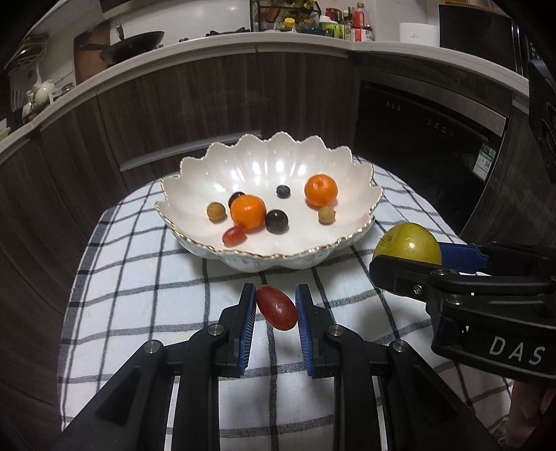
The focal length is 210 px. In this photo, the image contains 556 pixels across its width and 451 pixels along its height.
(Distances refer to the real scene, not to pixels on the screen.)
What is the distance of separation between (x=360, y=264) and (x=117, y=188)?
0.909 m

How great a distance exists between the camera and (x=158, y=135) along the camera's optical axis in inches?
24.59

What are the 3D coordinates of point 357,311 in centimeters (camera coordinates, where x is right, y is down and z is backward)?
(8.0, 7.4, -18.9)

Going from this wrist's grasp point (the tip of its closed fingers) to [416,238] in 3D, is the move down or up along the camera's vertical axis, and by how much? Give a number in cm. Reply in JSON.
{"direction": "up", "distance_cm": 3.4}

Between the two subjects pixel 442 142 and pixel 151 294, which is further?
pixel 442 142

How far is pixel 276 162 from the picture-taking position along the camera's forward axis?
1.163 ft

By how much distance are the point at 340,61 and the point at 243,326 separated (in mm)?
899

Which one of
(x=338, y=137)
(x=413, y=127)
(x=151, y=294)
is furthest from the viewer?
(x=338, y=137)

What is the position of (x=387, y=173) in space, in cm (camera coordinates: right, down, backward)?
(23.1, -12.9, -38.0)

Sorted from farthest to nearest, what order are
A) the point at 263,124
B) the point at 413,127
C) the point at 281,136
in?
the point at 263,124, the point at 413,127, the point at 281,136

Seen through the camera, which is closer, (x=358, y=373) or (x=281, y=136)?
(x=358, y=373)

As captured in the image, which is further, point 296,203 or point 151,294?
point 296,203

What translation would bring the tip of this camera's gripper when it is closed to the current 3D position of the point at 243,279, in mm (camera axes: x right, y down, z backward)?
(-33, 11, -93)

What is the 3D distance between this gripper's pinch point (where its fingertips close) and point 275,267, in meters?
0.103

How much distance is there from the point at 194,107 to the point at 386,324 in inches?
30.75

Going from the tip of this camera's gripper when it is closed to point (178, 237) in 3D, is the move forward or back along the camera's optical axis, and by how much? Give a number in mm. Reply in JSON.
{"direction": "forward", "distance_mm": 45}

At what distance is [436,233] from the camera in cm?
24.6

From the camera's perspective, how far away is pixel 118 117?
513 mm

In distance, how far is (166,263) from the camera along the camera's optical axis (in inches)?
9.33

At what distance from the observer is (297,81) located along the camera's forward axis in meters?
0.621

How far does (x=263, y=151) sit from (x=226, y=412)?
37.0 cm

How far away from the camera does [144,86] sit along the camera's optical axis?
0.479 meters

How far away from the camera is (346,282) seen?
0.215 m

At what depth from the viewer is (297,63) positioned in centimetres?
56.8

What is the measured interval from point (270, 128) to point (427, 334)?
0.787 m

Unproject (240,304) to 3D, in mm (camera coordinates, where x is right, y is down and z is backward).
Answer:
(-16, 33, -98)

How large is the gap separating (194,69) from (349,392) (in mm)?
798
